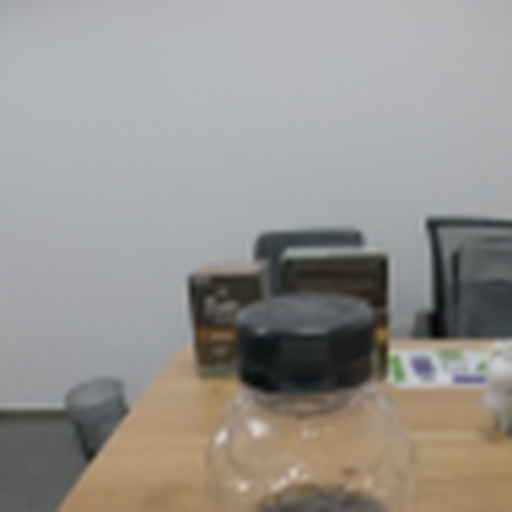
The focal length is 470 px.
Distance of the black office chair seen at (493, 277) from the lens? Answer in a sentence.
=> I'd say 4.2 feet.
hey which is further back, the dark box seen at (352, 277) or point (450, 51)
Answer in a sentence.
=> I'd go with point (450, 51).
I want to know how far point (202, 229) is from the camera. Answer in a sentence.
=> It's 6.3 feet away.
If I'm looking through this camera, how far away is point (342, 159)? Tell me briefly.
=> About 5.9 feet from the camera.
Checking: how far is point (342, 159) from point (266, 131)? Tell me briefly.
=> Just about 1.0 feet.
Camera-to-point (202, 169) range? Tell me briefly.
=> About 6.2 feet.
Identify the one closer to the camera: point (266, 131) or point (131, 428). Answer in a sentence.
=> That's point (131, 428).
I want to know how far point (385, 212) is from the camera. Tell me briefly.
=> About 6.0 feet from the camera.
